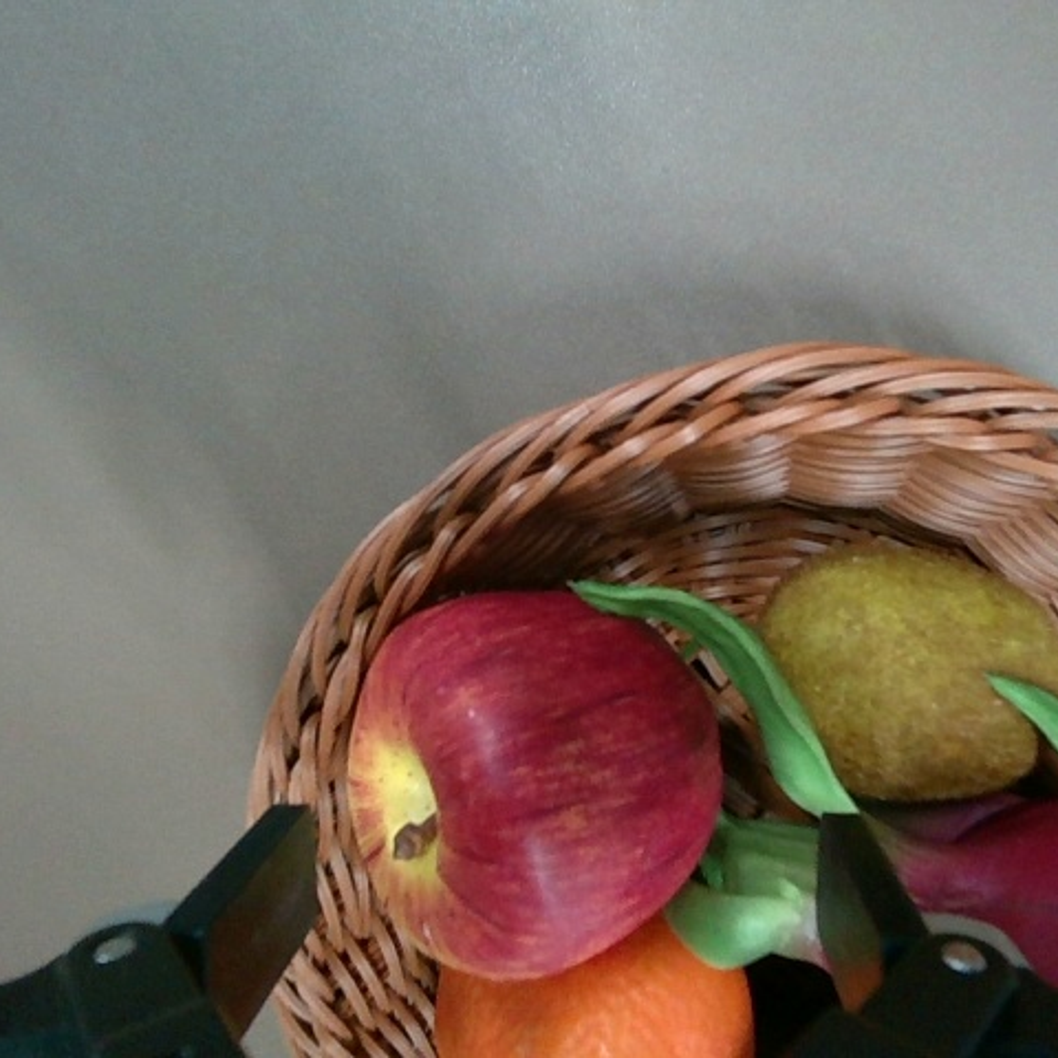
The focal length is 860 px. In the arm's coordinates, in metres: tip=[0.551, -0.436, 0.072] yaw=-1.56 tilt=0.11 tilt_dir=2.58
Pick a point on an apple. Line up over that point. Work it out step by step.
Apple: pixel (536, 783)
Going straight down, the gripper lands at: (568, 861)
Error right in the picture ~ -0.002 m
Error up in the picture ~ 0.027 m
Picture right, in the arm's axes = (cos(yaw), sin(yaw)) = (cos(-1.56), sin(-1.56)) = (0.011, -1.000)
Picture up, in the arm's axes = (-sin(yaw), cos(yaw)) = (1.000, 0.011)
Move = error right * picture right + error up * picture up = -0.002 * (0.011, -1.000) + 0.027 * (1.000, 0.011) = (0.027, 0.002) m
New position = tip + move = (0.551, -0.436) + (0.027, 0.002) = (0.578, -0.434) m
Distance to move = sqrt(0.027**2 + 0.002**2) = 0.027 m
Already lined up (within 0.02 m)? 0.027 >= 0.02, so no
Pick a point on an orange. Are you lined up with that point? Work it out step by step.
Orange: pixel (596, 995)
Going straight down, the gripper lands at: (568, 861)
Error right in the picture ~ 0.005 m
Error up in the picture ~ -0.028 m
Picture right, in the arm's axes = (cos(yaw), sin(yaw)) = (cos(-1.56), sin(-1.56)) = (0.011, -1.000)
Picture up, in the arm's axes = (-sin(yaw), cos(yaw)) = (1.000, 0.011)
Move = error right * picture right + error up * picture up = 0.005 * (0.011, -1.000) + (-0.028) * (1.000, 0.011) = (-0.028, -0.005) m
New position = tip + move = (0.551, -0.436) + (-0.028, -0.005) = (0.523, -0.441) m
Distance to move = sqrt((-0.028)**2 + (-0.005)**2) = 0.028 m
Lined up (within 0.02 m)? 0.028 >= 0.02, so no
